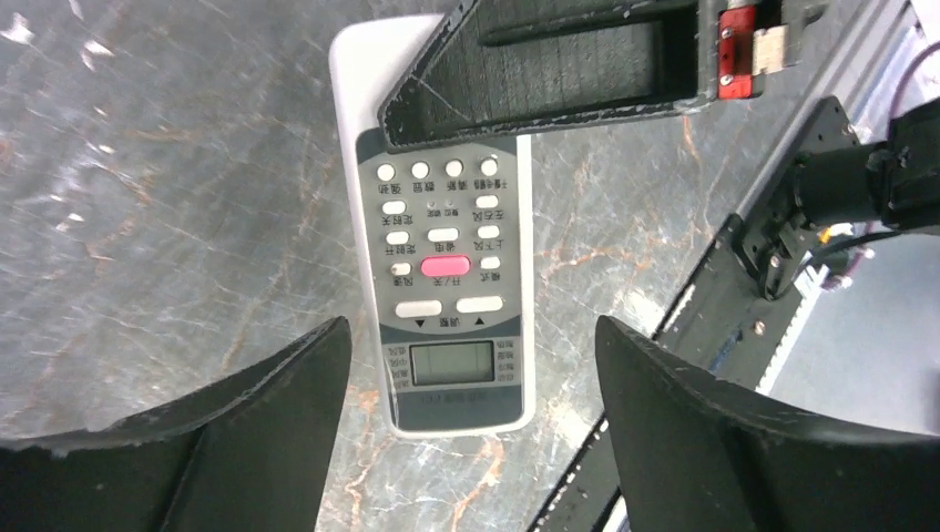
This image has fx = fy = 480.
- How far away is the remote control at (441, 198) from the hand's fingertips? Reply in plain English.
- Around 41 mm to the remote control at (441, 198).
